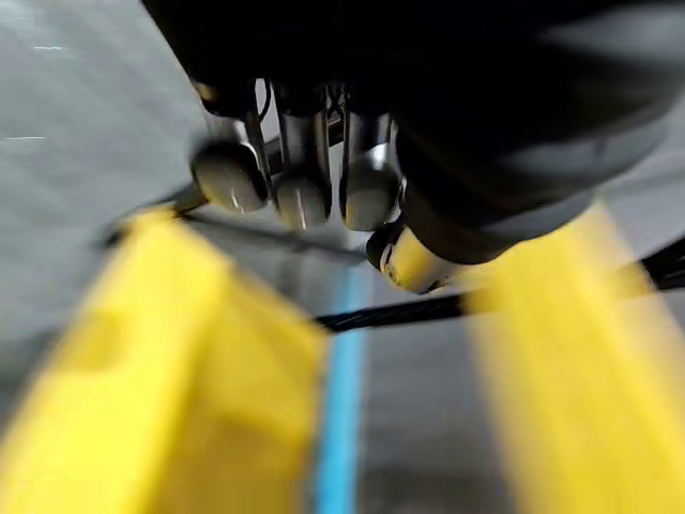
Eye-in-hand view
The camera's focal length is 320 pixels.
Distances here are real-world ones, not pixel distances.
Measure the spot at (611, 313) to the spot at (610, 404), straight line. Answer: My estimate is 1.4 in.
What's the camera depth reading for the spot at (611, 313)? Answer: Approximately 5.0 in.
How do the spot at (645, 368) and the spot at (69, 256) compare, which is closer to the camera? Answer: The spot at (645, 368) is in front.
